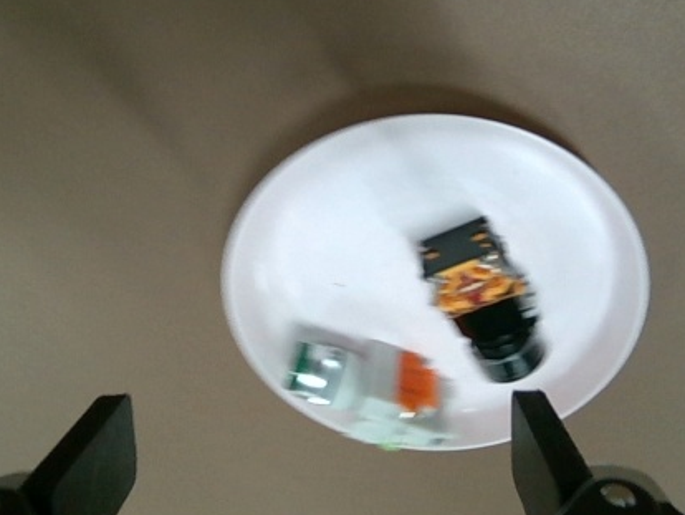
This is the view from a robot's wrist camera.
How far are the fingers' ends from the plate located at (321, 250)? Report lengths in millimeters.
132 mm.

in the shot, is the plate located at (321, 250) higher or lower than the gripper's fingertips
Higher.

